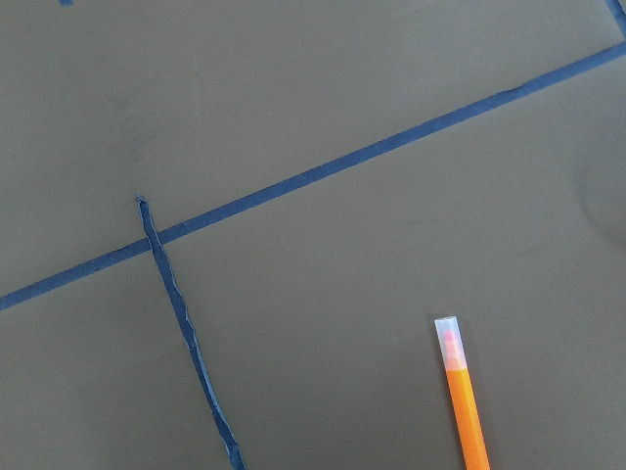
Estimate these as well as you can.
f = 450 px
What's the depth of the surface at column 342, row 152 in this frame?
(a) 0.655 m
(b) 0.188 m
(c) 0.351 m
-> c
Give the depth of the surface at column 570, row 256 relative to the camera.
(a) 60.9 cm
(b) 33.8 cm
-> b
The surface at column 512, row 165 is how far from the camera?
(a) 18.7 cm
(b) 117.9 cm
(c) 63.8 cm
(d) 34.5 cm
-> d
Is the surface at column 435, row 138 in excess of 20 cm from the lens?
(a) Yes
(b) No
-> a
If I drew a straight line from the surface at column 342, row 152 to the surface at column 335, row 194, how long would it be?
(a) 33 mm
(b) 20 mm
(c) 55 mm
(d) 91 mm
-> a
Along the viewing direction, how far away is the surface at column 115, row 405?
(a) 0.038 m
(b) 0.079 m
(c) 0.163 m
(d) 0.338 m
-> d
